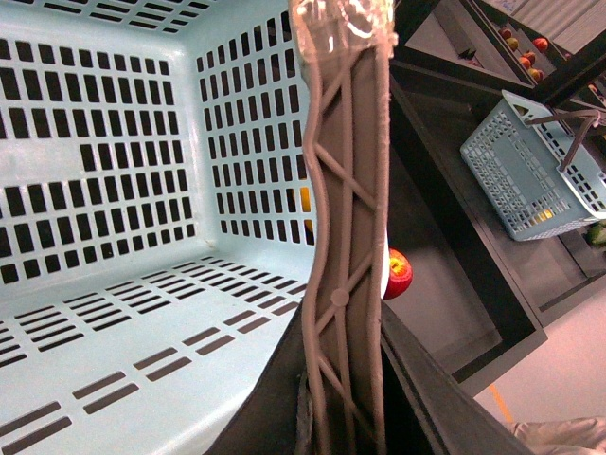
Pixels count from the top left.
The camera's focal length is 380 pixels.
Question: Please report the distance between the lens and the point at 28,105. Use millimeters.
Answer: 278

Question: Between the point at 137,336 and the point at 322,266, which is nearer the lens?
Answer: point at 322,266

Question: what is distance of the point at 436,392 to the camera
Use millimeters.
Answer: 64

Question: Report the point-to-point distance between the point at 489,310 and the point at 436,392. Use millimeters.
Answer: 772

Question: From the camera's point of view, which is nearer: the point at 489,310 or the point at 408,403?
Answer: point at 408,403

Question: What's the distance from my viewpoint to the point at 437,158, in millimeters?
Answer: 828

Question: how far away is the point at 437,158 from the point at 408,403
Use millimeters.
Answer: 836

